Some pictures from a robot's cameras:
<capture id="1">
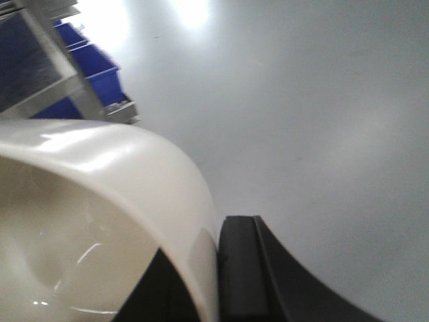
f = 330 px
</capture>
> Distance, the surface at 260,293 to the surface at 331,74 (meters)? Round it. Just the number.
1.7
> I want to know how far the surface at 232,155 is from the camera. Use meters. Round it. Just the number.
1.4
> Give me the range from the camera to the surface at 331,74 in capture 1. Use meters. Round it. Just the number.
1.6
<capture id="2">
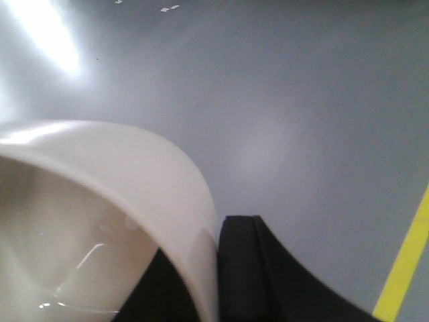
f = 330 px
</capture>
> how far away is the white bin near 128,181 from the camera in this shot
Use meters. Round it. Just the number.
0.1
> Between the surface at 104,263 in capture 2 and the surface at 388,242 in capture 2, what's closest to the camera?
surface at 104,263 in capture 2
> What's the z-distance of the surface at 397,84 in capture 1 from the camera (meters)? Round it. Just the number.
1.5
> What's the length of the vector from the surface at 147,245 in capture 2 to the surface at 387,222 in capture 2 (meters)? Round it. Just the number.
1.1
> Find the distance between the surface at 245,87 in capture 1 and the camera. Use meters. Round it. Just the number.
1.7
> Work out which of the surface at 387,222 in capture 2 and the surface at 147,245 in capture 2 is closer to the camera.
surface at 147,245 in capture 2
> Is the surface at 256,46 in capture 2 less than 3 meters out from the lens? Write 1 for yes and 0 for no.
1
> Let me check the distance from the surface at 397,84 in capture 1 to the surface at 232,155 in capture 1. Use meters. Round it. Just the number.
0.8
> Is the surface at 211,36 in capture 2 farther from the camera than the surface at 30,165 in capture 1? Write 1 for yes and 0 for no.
1
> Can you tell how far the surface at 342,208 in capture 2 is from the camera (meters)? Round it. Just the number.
1.1
